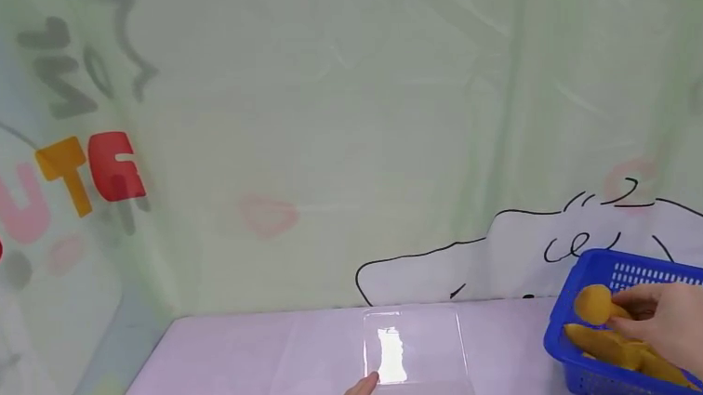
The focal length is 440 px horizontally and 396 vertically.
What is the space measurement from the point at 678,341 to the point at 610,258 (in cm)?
32.0

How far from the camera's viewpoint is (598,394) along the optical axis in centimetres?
47.0

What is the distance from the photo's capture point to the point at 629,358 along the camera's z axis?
17.82 inches

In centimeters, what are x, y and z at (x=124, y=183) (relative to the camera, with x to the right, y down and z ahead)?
(-29.7, -1.6, 64.0)

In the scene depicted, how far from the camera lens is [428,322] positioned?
65.9 cm

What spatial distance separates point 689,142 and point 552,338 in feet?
1.230

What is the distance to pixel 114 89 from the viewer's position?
1.823 feet

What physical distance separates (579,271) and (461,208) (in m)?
0.197

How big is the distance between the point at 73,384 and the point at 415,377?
0.398 m

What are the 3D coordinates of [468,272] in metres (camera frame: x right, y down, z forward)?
(0.184, 0.131, 0.669)

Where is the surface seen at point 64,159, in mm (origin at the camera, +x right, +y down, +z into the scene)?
(-318, -43, 552)

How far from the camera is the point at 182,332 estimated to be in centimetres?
72.2

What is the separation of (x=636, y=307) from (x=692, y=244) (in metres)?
0.355

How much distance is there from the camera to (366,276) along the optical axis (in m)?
0.701

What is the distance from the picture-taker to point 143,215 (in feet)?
2.177

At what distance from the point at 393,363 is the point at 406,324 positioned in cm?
9.2

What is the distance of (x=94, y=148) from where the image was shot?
1.982ft

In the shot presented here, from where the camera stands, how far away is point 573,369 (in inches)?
18.62
